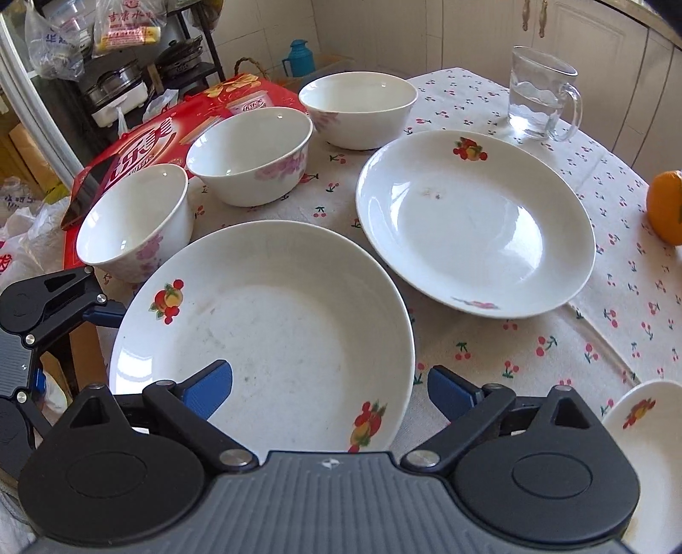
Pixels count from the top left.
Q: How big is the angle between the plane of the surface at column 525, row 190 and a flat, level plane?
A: 53 deg
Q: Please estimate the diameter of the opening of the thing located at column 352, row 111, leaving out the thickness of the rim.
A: 10 centimetres
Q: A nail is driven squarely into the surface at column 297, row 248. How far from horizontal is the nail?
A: 46 deg
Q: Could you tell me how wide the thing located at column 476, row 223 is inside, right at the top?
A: 17 centimetres
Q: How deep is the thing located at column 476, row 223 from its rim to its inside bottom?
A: 3 centimetres
